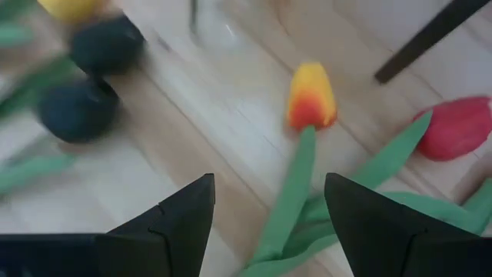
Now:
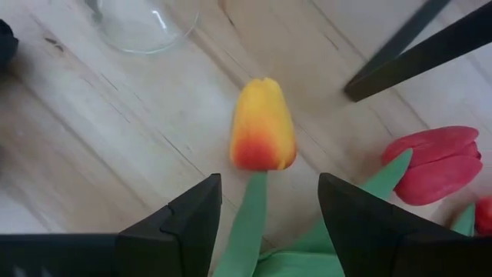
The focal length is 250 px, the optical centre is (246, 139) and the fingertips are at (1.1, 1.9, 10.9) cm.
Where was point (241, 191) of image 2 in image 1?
[293, 148]
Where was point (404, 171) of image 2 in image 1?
[425, 129]
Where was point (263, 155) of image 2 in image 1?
[312, 112]
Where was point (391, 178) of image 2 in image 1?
[414, 138]
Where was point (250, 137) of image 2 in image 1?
[303, 102]
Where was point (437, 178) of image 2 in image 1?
[457, 133]
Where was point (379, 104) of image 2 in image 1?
[404, 84]
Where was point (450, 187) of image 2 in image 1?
[470, 140]
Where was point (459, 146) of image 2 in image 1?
[473, 109]
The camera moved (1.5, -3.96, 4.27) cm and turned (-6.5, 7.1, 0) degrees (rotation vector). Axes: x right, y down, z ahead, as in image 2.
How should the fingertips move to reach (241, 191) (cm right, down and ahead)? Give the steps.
Same point in image 1: (293, 148)
Lens distortion: small
Corrected for the turn = (293, 148) rotated by (6.5, -7.1, 0) degrees = (262, 120)
Shift in y = 120 − 191 = -71 px
Pixels from centre = 120 − 139 = -19 px
Depth = (focal length × move down − pixels from centre × move ahead) / shift = (250 × (-3.96) − (-19) × 4.27) / (-71) = (-990 − (-81.13)) / (-71) = -908.87 / (-71) = 12.8 cm
Right of the camera = (x − centre x) × depth / focal length = (241 − 246) × 12.8 / 250 = -0.3 cm
Down from the camera = (y − centre y) × depth / focal length = (191 − 139) × 12.8 / 250 = 2.7 cm
From the fingertips = (right, down, depth) − fingertips = (-0.3, 2.7, 12.8) − (1.1, 1.9, 10.9) = (-1.4, 0.8, 1.9) cm
Would the fingertips close on that exact spot? maybe
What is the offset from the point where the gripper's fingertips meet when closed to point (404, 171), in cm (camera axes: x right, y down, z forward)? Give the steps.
Same point in image 1: (425, 129)
Lens distortion: small
Corrected for the turn = (425, 129) rotated by (6.5, -7.1, 0) degrees = (383, 102)
Shift in y = 102 − 171 = -69 px
Pixels from centre = 102 − 139 = -37 px
Depth = (focal length × move down − pixels from centre × move ahead) / shift = (250 × (-3.96) − (-37) × 4.27) / (-69) = (-990 − (-157.99)) / (-69) = -832.01 / (-69) = 12.1 cm
Right of the camera = (x − centre x) × depth / focal length = (404 − 246) × 12.1 / 250 = 7.6 cm
Down from the camera = (y − centre y) × depth / focal length = (171 − 139) × 12.1 / 250 = 1.5 cm
From the fingertips = (right, down, depth) − fingertips = (7.6, 1.5, 12.1) − (1.1, 1.9, 10.9) = (6.5, -0.4, 1.2) cm
Would the fingertips close on that exact spot? no
